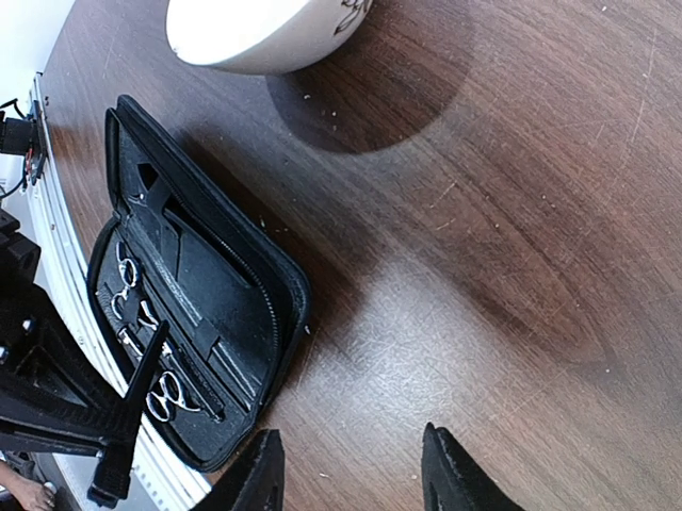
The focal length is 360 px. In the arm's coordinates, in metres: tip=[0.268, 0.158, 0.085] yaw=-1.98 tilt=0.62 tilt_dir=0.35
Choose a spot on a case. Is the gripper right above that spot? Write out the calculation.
Case: at (230, 295)
Going straight down, the gripper lands at: (424, 372)
Error right in the image ≈ -0.102 m
Error up in the image ≈ 0.035 m
Image right, in the arm's axes = (cos(yaw), sin(yaw)) = (cos(-1.98), sin(-1.98)) = (-0.398, -0.917)
Image up, in the arm's axes = (-sin(yaw), cos(yaw)) = (0.917, -0.398)
Move = error right × image right + error up × image up = -0.102 × (-0.398, -0.917) + 0.035 × (0.917, -0.398) = (0.073, 0.080) m
Goal = tip + move = (0.268, 0.158) + (0.073, 0.080) = (0.341, 0.238) m
Length of the move = √(0.073² + 0.080²) = 0.108 m
Lined up (within 0.02 m)? 0.108 ≥ 0.02, so no
